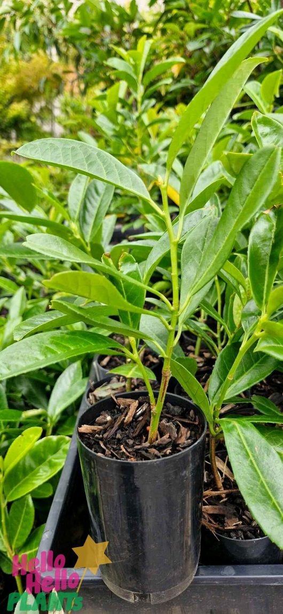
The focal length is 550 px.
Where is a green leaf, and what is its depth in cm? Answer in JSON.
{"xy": [212, 128], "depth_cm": 29.9}
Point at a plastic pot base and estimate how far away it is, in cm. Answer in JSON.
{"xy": [150, 596], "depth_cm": 35.6}
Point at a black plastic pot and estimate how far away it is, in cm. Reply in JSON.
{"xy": [146, 514], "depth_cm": 33.3}
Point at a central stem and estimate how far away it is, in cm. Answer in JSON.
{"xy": [172, 322], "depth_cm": 32.1}
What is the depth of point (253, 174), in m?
0.288
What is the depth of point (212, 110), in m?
0.297
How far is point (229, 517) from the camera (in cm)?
40.9
